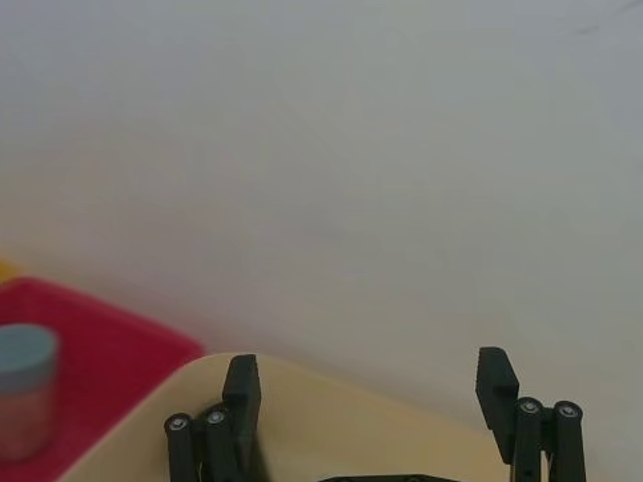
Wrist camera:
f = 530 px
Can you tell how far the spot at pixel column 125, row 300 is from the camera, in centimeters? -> 48.2
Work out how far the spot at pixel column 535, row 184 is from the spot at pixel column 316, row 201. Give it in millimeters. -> 153
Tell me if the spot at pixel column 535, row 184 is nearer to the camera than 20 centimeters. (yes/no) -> No.
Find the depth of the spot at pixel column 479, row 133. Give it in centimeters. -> 32.7
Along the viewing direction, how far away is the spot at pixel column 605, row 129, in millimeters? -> 298
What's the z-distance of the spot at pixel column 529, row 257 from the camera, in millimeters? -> 342
